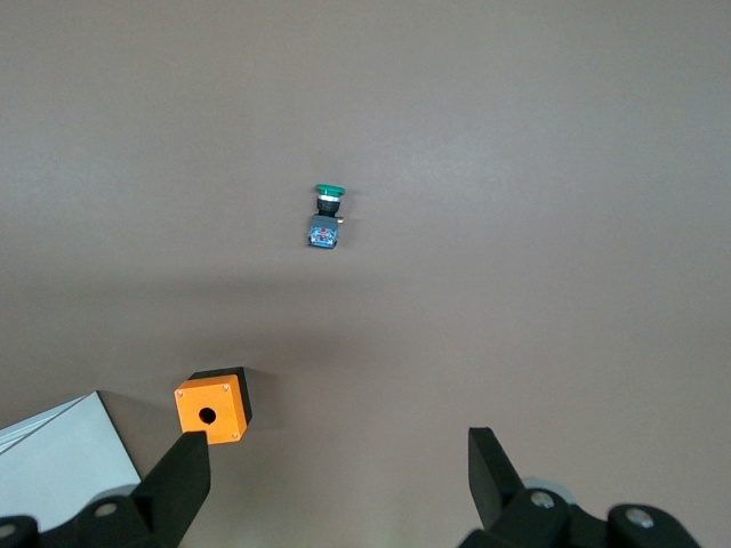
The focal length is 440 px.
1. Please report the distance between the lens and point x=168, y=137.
564 mm
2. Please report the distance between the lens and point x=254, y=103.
557 mm
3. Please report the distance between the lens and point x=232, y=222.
581 mm
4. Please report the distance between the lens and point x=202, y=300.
597 mm
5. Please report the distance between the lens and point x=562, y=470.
634 mm
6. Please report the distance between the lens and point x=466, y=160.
567 mm
